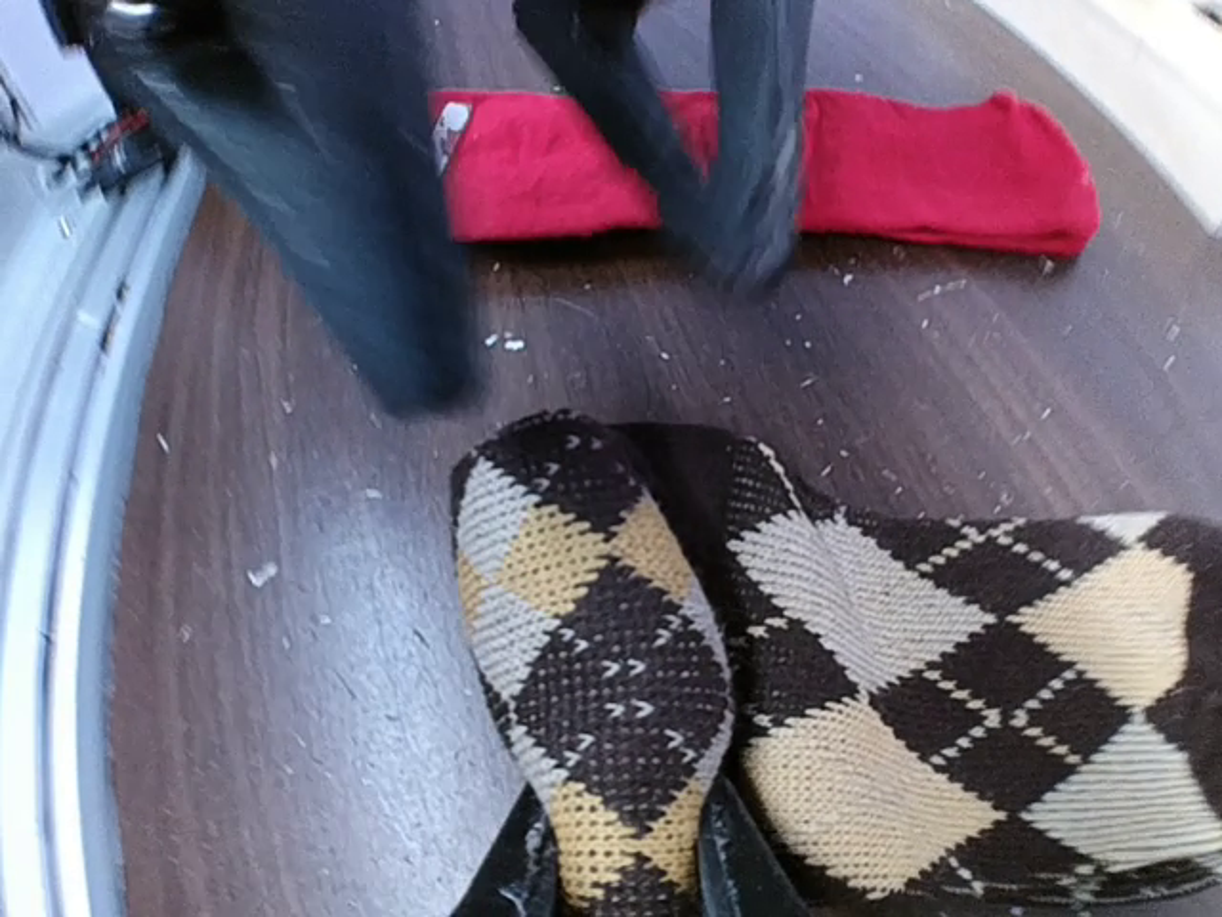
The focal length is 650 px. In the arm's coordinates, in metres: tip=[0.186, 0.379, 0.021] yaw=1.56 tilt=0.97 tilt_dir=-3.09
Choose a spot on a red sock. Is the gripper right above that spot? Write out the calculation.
Red sock: pixel (898, 172)
Where the gripper would land: (630, 801)
Error right in the image ≈ 0.087 m
Error up in the image ≈ 0.166 m
Image right, in the arm's axes = (cos(yaw), sin(yaw)) = (cos(1.56), sin(1.56)) = (0.011, 1.000)
Image up, in the arm's axes = (-sin(yaw), cos(yaw)) = (-1.000, 0.011)
Move = error right × image right + error up × image up = 0.087 × (0.011, 1.000) + 0.166 × (-1.000, 0.011) = (-0.165, 0.089) m
Target = tip + move = (0.186, 0.379) + (-0.165, 0.089) = (0.021, 0.468) m
Distance to move = √((-0.165)² + 0.089²) = 0.187 m
Lined up (within 0.02 m)? 0.187 ≥ 0.02, so no
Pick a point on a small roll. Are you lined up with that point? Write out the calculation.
Small roll: pixel (611, 650)
Where the gripper would land: (630, 801)
Error right in the image ≈ 0.000 m
Error up in the image ≈ 0.018 m
Image right, in the arm's axes = (cos(yaw), sin(yaw)) = (cos(1.56), sin(1.56)) = (0.011, 1.000)
Image up, in the arm's axes = (-sin(yaw), cos(yaw)) = (-1.000, 0.011)
Move = error right × image right + error up × image up = 0.000 × (0.011, 1.000) + 0.018 × (-1.000, 0.011) = (-0.018, 0.000) m
Target = tip + move = (0.186, 0.379) + (-0.018, 0.000) = (0.168, 0.379) m
Distance to move = √((-0.018)² + 0.000²) = 0.018 m
Lined up (within 0.02 m)? 0.018 < 0.02, so yes
